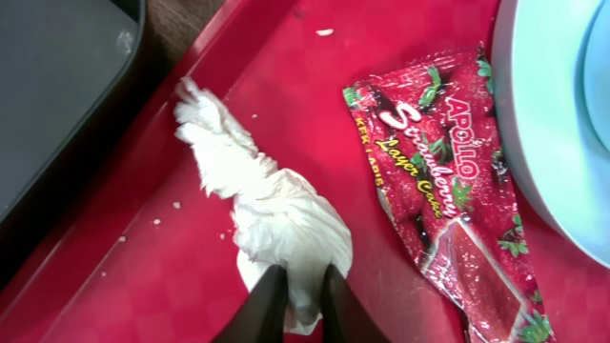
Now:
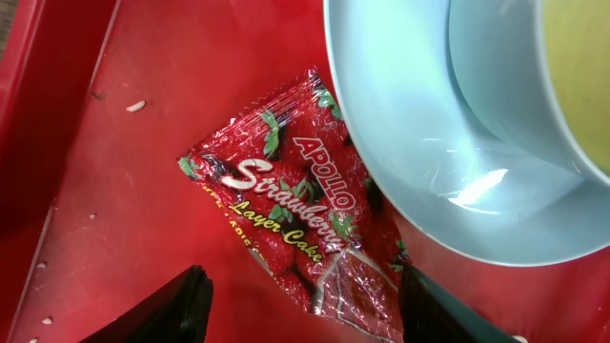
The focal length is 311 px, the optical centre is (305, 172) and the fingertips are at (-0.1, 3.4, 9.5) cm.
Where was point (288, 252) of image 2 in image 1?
[418, 198]
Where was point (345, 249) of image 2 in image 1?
[456, 217]
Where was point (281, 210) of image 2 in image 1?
[420, 158]
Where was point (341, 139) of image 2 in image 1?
[486, 110]
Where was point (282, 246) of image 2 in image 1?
[414, 191]
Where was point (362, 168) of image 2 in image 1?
[496, 141]
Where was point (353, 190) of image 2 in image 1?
[480, 161]
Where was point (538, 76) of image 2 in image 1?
out of view
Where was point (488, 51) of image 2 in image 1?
out of view
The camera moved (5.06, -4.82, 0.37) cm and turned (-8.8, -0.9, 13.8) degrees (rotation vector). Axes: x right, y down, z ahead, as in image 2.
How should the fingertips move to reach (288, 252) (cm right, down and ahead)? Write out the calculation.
Same point in image 1: (418, 198)
Lens distortion: small
Without the rotation = (418, 198) rotated by (8.8, 0.9, -13.8) degrees = (421, 122)
Shift in x = 421 - 288 = 133 px
Pixels from centre = 421 - 305 = 116 px
Depth = (focal length × move right - pixels from centre × move ahead) / shift = (311 × 5.06 - 116 × 0.37) / 133 = (1573.66 - 42.92) / 133 = 1530.74 / 133 = 11.5 cm
Right of the camera = (x - centre x) × depth / focal length = (288 - 305) × 11.5 / 311 = -0.6 cm
Down from the camera = (y - centre y) × depth / focal length = (252 - 172) × 11.5 / 311 = 3.0 cm
From the fingertips = (right, down, depth) - fingertips = (-0.6, 3.0, 11.5) - (-0.1, 3.4, 9.5) = (-0.5, -0.4, 2.0) cm
Between the fingers? no
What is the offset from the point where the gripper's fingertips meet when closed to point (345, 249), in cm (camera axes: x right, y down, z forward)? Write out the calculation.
Same point in image 1: (456, 217)
Lens distortion: small
Without the rotation = (456, 217) rotated by (8.8, 0.9, -13.8) degrees = (463, 132)
Shift in x = 463 - 345 = 118 px
Pixels from centre = 463 - 305 = 158 px
Depth = (focal length × move right - pixels from centre × move ahead) / shift = (311 × 5.06 - 158 × 0.37) / 118 = (1573.66 - 58.46) / 118 = 1515.2 / 118 = 12.8 cm
Right of the camera = (x - centre x) × depth / focal length = (345 - 305) × 12.8 / 311 = 1.6 cm
Down from the camera = (y - centre y) × depth / focal length = (249 - 172) × 12.8 / 311 = 3.2 cm
From the fingertips = (right, down, depth) - fingertips = (1.6, 3.2, 12.8) - (-0.1, 3.4, 9.5) = (1.7, -0.2, 3.3) cm
Between the fingers? no
